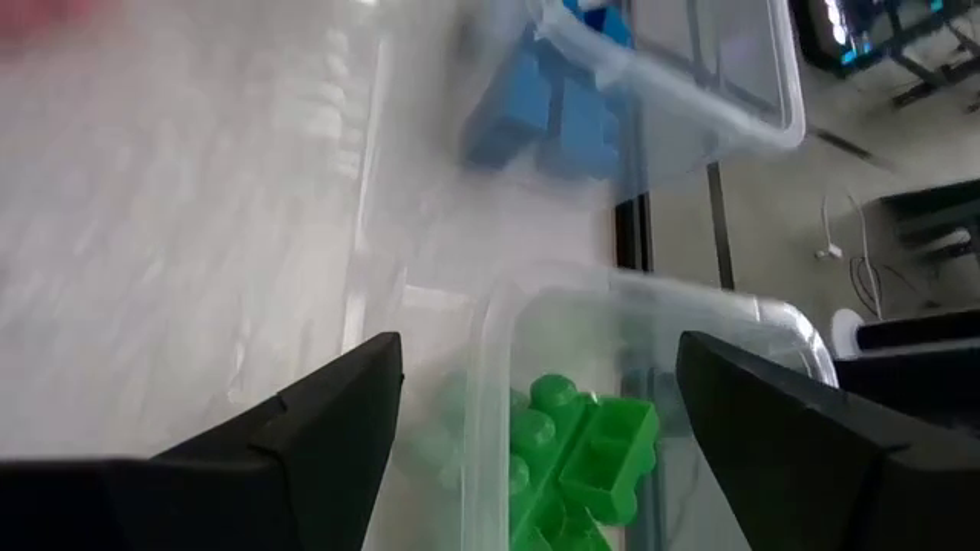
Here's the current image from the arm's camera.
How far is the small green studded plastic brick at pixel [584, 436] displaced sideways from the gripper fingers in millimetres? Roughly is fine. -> right by 44
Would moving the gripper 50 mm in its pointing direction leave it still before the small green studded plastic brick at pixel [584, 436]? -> Yes
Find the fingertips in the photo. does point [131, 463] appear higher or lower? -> Lower
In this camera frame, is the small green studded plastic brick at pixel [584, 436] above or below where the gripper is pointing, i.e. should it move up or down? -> down
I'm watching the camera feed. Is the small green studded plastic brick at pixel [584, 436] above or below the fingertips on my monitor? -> Below
